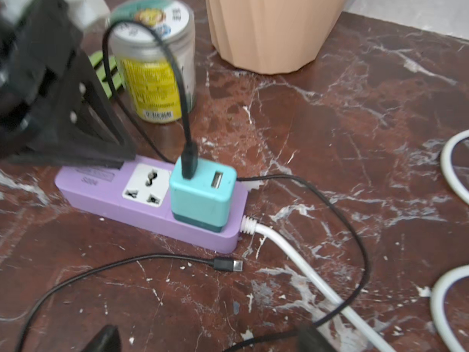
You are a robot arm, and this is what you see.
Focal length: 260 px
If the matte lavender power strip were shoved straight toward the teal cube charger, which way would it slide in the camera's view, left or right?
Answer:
Right
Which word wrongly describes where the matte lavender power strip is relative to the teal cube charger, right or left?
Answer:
Right
